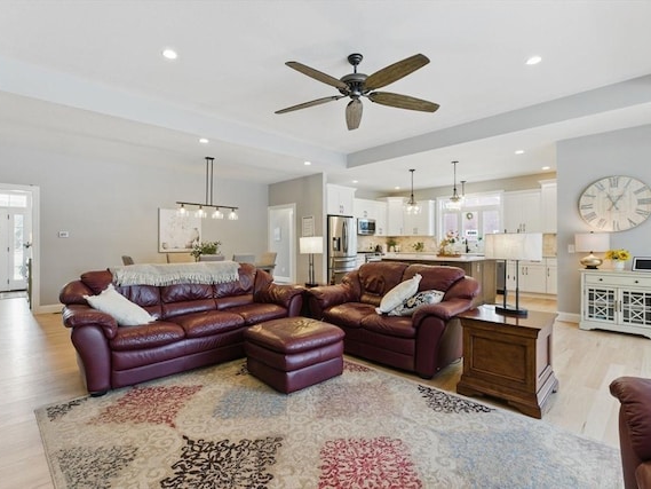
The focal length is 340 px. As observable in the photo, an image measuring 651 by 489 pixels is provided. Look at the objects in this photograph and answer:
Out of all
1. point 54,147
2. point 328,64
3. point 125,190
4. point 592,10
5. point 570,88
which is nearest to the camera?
point 592,10

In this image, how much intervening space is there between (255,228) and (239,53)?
5.64 metres

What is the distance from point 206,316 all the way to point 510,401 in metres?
2.71

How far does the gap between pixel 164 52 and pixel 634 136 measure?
18.7 feet

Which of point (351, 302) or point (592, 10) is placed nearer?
point (592, 10)

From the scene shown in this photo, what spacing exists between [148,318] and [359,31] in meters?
3.13

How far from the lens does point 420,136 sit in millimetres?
5413

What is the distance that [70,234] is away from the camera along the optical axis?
582 centimetres

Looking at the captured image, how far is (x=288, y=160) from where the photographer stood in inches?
233

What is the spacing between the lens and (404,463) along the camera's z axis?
1.88 meters

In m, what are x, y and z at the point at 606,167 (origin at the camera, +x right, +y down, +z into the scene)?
(3.84, -1.05, 4.76)

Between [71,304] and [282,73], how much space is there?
299 cm

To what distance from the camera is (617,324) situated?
4.49m

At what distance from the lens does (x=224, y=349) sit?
3309 millimetres

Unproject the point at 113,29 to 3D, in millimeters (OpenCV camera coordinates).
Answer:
(-1702, -1727, 2633)

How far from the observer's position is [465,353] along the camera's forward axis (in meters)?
2.74

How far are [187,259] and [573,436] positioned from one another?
694 centimetres

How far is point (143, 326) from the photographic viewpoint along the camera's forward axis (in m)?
2.93

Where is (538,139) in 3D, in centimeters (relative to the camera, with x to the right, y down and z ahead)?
(295, -146, 480)

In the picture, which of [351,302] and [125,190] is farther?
[125,190]

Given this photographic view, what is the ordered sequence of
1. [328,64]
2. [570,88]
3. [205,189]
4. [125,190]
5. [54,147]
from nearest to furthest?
1. [328,64]
2. [570,88]
3. [54,147]
4. [125,190]
5. [205,189]

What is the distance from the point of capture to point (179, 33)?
2714 millimetres

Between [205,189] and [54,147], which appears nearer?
[54,147]
